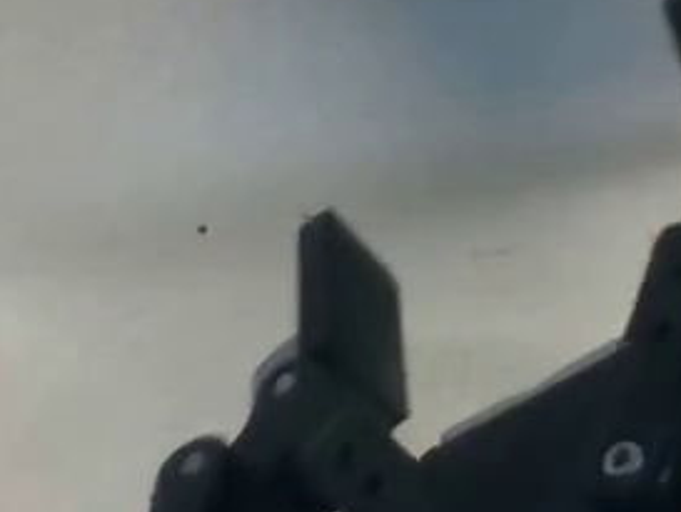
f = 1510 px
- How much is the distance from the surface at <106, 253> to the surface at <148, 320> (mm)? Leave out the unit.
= 28
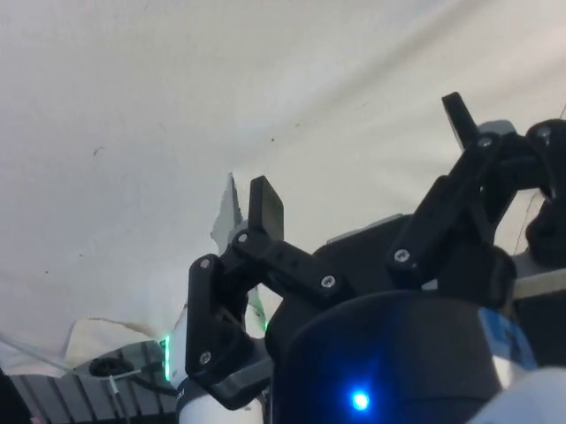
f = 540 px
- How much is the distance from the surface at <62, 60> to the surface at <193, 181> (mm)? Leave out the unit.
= 192
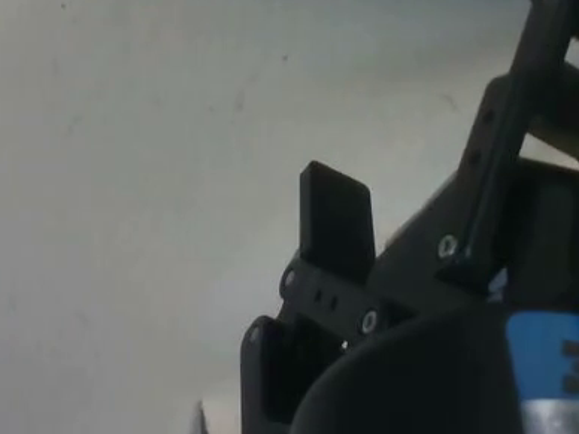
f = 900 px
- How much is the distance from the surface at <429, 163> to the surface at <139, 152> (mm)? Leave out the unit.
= 180
